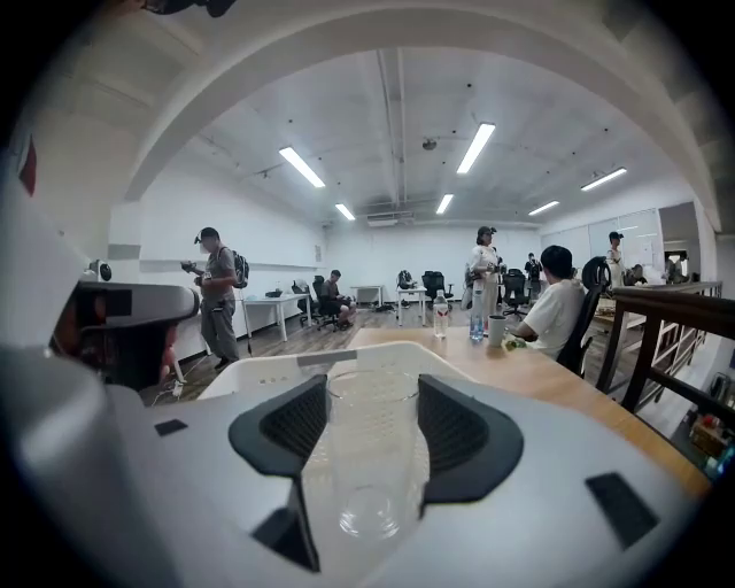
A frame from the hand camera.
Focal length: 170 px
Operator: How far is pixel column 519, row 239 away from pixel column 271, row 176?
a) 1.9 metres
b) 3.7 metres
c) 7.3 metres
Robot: c
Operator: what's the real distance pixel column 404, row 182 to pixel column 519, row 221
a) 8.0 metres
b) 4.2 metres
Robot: b
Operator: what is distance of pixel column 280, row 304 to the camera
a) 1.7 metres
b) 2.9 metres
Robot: b
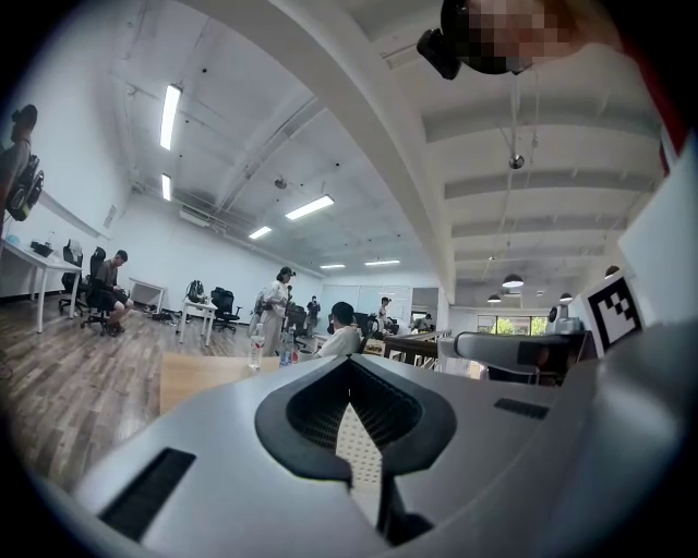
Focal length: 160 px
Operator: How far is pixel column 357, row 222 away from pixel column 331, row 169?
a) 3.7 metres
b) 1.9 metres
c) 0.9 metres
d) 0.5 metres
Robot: b
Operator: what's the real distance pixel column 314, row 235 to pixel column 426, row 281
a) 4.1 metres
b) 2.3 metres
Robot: a
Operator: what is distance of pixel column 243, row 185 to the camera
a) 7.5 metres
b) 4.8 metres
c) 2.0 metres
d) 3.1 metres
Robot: d
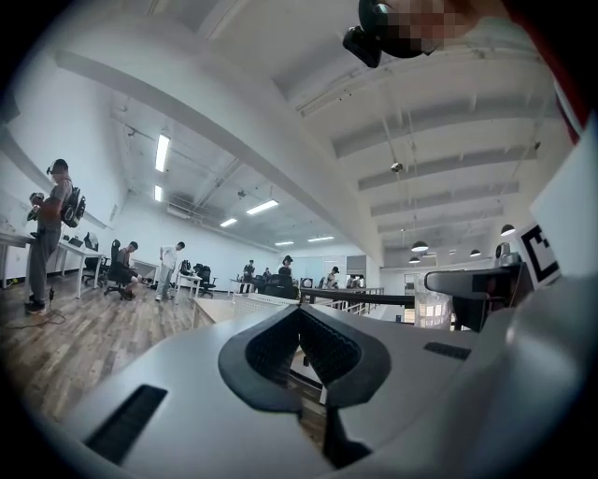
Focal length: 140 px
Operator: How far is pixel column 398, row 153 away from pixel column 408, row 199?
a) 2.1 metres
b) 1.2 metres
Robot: a
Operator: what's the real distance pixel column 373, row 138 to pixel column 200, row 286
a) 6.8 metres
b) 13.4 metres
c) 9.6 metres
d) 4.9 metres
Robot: a
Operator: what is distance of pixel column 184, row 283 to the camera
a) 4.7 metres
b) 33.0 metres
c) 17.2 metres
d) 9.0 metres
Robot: a
